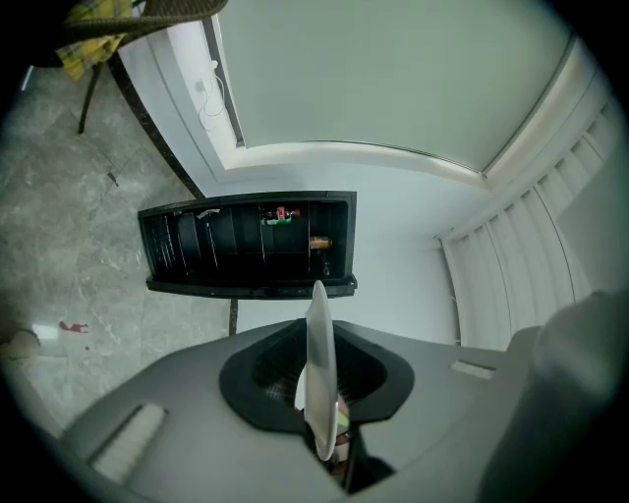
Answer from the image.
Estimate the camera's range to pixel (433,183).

About 0.879 metres

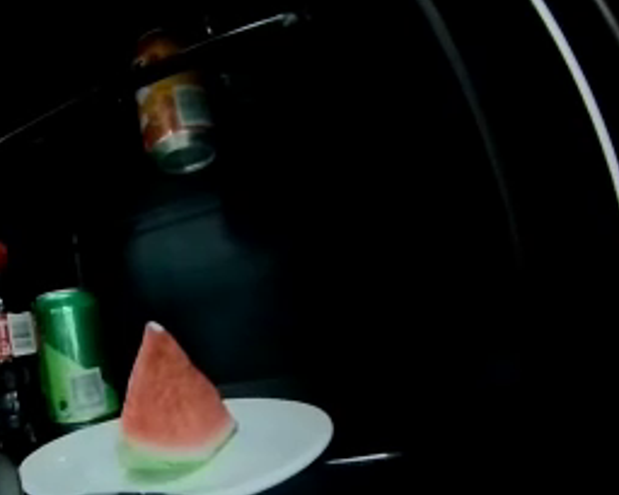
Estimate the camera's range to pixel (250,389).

About 0.364 metres

